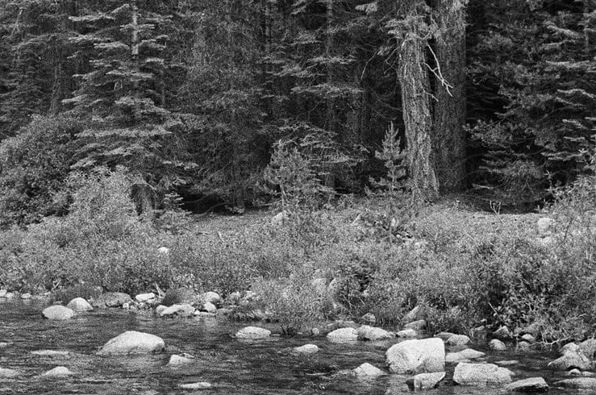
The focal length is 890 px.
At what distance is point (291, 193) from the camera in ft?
64.9

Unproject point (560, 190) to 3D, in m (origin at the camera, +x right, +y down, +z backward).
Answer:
(4.06, -0.09, -14.37)

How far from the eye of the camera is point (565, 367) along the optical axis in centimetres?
1156

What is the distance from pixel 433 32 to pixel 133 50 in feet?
26.1

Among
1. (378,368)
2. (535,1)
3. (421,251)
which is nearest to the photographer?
(378,368)

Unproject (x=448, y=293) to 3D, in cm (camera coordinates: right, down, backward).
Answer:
(239, 154, -1445)

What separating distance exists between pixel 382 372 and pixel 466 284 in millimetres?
3391

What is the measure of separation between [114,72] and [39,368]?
13516 mm

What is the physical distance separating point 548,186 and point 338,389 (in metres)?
12.3

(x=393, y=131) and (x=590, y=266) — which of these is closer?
(x=590, y=266)

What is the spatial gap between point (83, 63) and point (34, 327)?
47.7 feet

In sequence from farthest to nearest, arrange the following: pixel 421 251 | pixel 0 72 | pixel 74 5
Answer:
pixel 0 72 → pixel 74 5 → pixel 421 251

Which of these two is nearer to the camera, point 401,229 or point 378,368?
point 378,368

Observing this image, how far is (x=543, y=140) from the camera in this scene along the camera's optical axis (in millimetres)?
20448

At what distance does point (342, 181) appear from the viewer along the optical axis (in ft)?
79.7

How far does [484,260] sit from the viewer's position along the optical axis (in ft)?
46.2

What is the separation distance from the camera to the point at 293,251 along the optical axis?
18.1 metres

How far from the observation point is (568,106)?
19.7 m

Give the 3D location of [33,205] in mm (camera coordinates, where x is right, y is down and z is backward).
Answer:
(-7645, 244, -25189)

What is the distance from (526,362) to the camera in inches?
471

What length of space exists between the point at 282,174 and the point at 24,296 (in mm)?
6361

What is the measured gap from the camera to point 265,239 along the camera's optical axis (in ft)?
62.9

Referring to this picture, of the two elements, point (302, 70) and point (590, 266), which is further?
point (302, 70)
